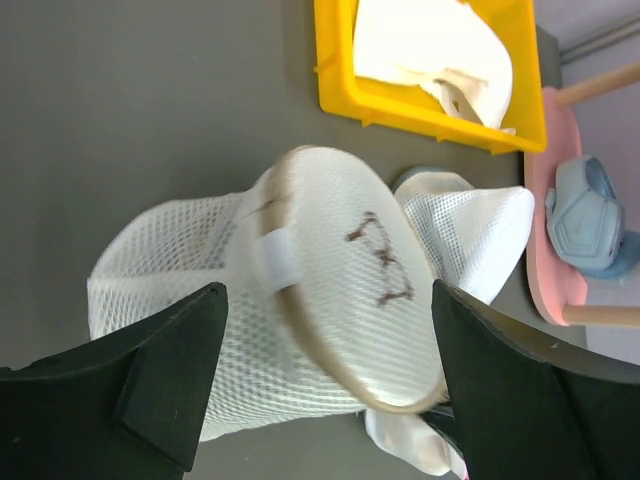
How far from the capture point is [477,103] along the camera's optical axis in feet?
1.596

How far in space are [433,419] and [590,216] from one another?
0.458 meters

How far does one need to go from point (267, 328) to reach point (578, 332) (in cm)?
71.1

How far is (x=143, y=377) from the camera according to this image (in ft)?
0.274

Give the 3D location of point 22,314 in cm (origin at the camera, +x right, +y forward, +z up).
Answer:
(-19.0, 24.2, -4.6)

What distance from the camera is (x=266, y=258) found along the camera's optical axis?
0.598 feet

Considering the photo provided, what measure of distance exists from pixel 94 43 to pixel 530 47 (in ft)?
1.831

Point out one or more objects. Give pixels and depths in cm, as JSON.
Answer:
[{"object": "laundry bag", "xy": [330, 290], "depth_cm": 19.0}]

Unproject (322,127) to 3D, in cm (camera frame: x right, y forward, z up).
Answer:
(-0.3, 39.4, 11.4)

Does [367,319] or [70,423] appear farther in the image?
[367,319]

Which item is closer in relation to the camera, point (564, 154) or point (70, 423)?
point (70, 423)

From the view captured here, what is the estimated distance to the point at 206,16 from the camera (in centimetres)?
33.1

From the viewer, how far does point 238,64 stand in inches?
13.57

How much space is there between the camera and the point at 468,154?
53.8 cm

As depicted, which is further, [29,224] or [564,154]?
[564,154]

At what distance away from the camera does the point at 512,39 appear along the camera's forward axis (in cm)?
57.3

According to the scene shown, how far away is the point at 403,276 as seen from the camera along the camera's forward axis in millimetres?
232

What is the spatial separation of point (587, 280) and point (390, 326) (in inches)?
22.28
